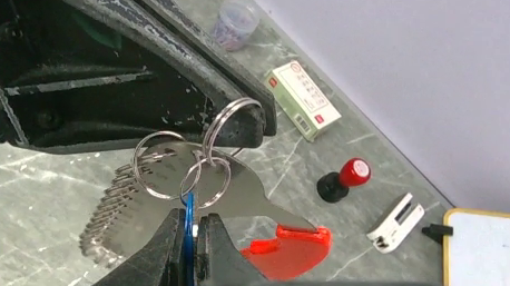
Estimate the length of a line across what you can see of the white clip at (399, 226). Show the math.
Real span ≈ 4.4 cm
Edge pixels: (385, 214), (408, 234)
Span in pixels = √((408 - 385)² + (234 - 214)²) = 30 px
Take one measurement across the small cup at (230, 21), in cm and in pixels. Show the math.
Real span ≈ 5.4 cm
Edge pixels: (219, 14), (250, 35)
Span in pixels = √((250 - 219)² + (35 - 14)²) = 37 px
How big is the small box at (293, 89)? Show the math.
Real span ≈ 11.2 cm
Edge pixels: (276, 68), (324, 128)
Span in pixels = √((324 - 276)² + (128 - 68)²) = 77 px
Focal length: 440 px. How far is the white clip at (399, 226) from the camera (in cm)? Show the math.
Distance from the camera = focal length · real span / span in pixels = 440 · 4.4 / 30 = 64.5 cm
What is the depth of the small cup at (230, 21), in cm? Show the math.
Distance from the camera = focal length · real span / span in pixels = 440 · 5.4 / 37 = 64.2 cm
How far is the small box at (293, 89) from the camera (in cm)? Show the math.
Distance from the camera = focal length · real span / span in pixels = 440 · 11.2 / 77 = 64.0 cm
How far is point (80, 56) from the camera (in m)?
0.138
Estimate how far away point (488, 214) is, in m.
0.629
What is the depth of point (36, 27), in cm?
13.8
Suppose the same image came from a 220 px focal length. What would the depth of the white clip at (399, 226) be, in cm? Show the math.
Distance from the camera = focal length · real span / span in pixels = 220 · 4.4 / 30 = 32.3 cm
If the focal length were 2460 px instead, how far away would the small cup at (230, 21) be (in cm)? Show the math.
Distance from the camera = focal length · real span / span in pixels = 2460 · 5.4 / 37 = 359.0 cm
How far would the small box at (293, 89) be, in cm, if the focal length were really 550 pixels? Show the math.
Distance from the camera = focal length · real span / span in pixels = 550 · 11.2 / 77 = 80.0 cm
